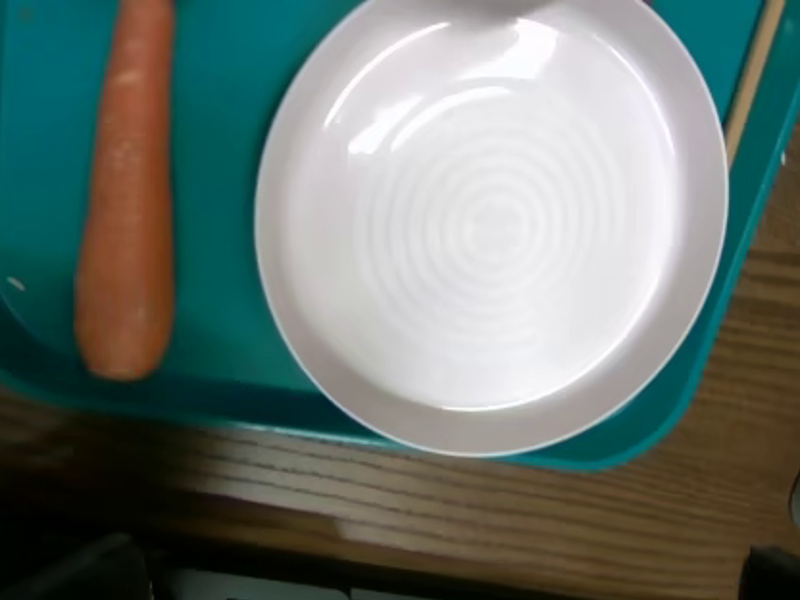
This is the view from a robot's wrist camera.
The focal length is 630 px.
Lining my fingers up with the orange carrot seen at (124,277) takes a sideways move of 10 centimeters to the left.
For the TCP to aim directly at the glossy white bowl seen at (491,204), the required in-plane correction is 2 centimeters to the right and 1 centimeter up.
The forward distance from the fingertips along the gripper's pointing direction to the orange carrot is 12 centimeters.
